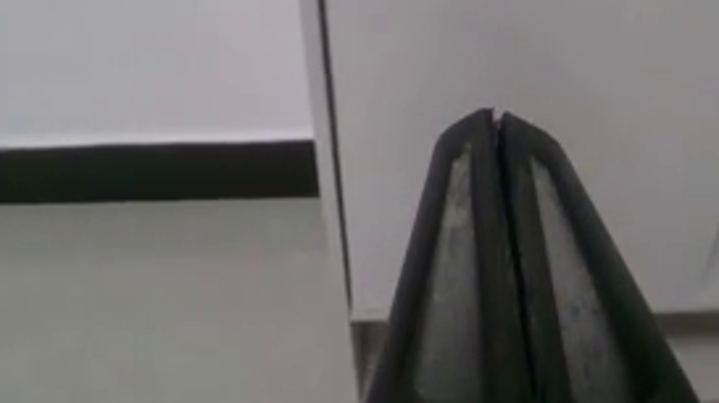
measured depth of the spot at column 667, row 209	49.9cm
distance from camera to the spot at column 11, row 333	75.8cm
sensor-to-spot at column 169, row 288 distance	77.7cm
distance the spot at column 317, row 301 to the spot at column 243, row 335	6.8cm
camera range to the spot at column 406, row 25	40.7cm
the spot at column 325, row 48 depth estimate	41.4cm
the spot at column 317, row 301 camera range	75.7cm
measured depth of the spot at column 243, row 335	73.9cm
